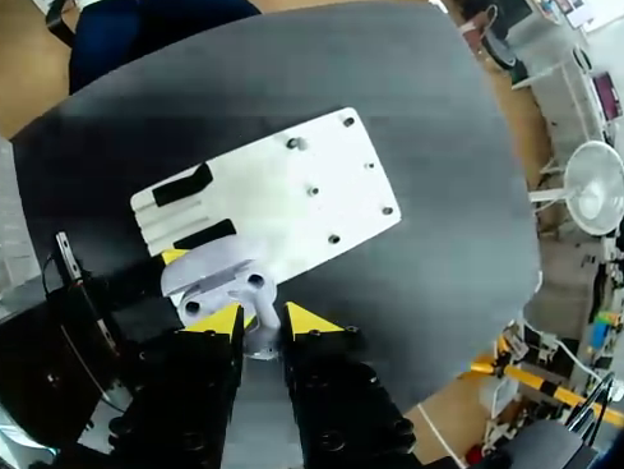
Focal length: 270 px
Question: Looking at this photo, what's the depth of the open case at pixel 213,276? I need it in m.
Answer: It's 0.118 meters away.

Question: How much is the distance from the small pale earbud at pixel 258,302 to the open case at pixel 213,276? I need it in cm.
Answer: I get 2.5 centimeters.

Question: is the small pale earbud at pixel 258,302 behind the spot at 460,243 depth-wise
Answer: No

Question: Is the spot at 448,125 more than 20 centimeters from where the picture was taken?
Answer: Yes

